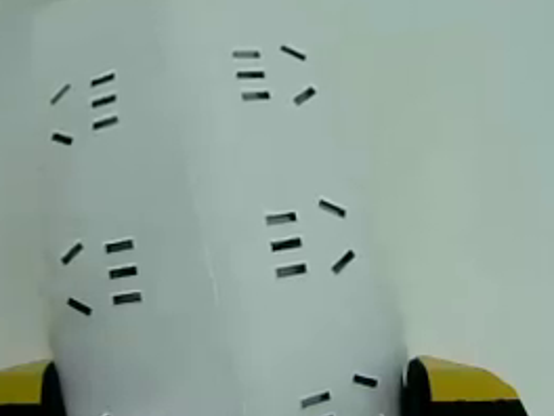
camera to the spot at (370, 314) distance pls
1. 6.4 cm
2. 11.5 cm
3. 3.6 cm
2
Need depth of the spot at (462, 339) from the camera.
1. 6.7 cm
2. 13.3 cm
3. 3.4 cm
2
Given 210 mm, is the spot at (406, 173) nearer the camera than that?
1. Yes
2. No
1
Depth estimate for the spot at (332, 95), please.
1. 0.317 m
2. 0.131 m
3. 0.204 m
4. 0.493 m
2
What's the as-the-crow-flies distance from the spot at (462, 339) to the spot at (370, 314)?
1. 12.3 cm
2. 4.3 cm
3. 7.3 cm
2
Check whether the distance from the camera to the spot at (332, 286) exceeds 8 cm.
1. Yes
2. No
1
